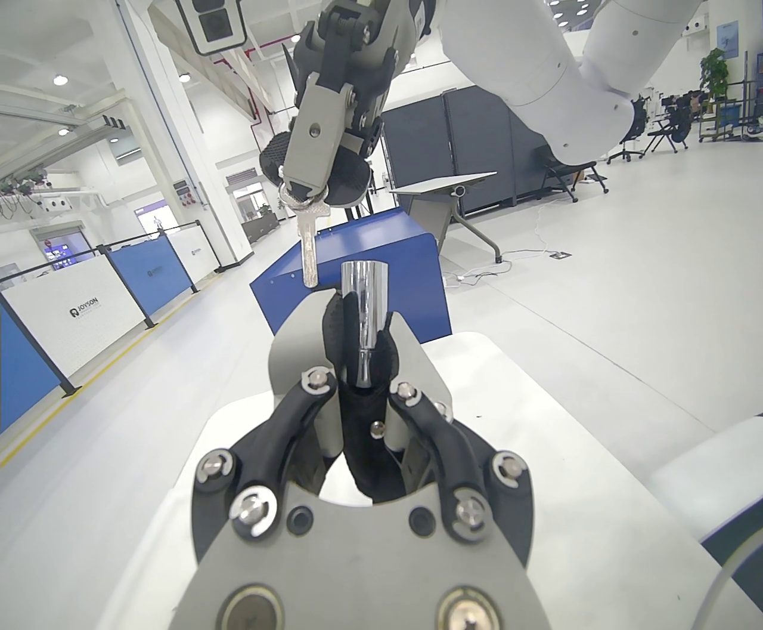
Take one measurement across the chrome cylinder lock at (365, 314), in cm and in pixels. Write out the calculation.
Real span ≈ 5.2 cm
Edge pixels: (365, 261), (365, 388)
Apparent span = 388 − 261 = 127 px
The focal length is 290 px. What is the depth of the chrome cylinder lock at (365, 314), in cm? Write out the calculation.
Depth = focal length × real span / apparent span = 290 × 5.2 / 127 = 11.9 cm
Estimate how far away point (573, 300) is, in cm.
171.2
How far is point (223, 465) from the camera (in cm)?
7.1
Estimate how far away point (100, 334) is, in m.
3.17
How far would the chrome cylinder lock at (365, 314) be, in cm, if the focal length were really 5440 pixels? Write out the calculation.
Depth = focal length × real span / apparent span = 5440 × 5.2 / 127 = 222.7 cm
